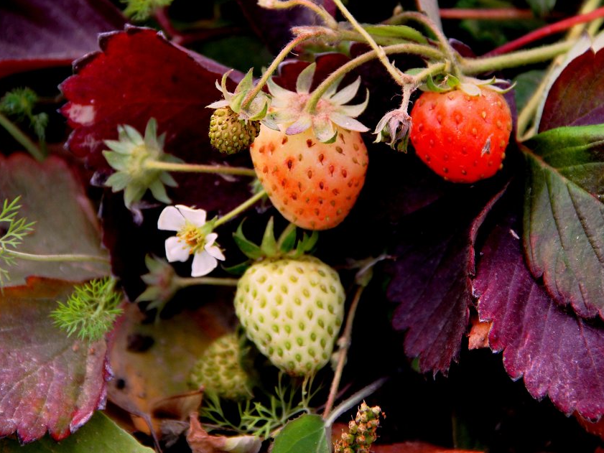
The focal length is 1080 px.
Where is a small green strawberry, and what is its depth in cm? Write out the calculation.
Pixel: (289, 304)
Opposite edges: (268, 224), (310, 375)
Apparent size = √((310 − 268)² + (375 − 224)²) = 157 px
Actual size ≈ 3.5 cm
Depth = focal length × actual size ÷ apparent size = 1080 × 3.5 ÷ 157 = 24.1 cm
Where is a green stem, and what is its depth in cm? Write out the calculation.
Pixel: (368, 58)
Opposite edges: (310, 95), (437, 49)
Apparent size = √((437 − 310)² + (95 − 49)²) = 135 px
Actual size ≈ 2.7 cm
Depth = focal length × actual size ÷ apparent size = 1080 × 2.7 ÷ 135 = 21.6 cm
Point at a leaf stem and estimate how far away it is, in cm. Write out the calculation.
Pixel: (342, 351)
Opposite edges: (324, 417), (362, 285)
Apparent size = √((362 − 324)² + (417 − 285)²) = 137 px
Actual size ≈ 3.2 cm
Depth = focal length × actual size ÷ apparent size = 1080 × 3.2 ÷ 137 = 25.2 cm
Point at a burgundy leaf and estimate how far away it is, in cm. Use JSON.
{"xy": [558, 337], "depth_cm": 22.7}
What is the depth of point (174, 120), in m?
0.25
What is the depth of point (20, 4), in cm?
27.3
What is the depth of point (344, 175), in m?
0.23
